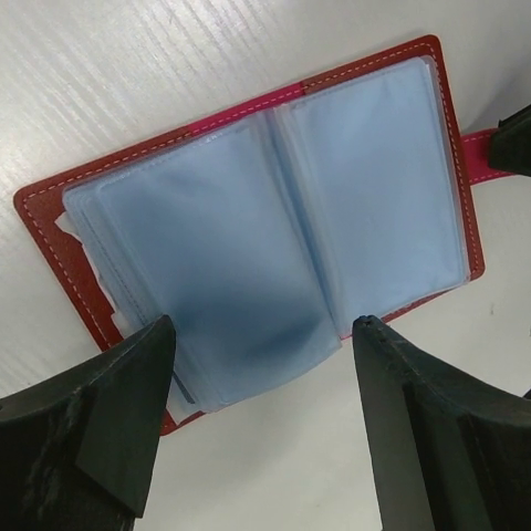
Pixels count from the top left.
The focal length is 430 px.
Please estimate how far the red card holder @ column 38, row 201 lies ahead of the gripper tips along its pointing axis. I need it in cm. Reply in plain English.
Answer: The remaining forward travel before the fingers are even with the red card holder @ column 38, row 201 is 2.1 cm.
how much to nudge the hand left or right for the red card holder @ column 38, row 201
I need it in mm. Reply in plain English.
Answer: The side-to-side move that centers the gripper on the red card holder @ column 38, row 201 is 71 mm left.
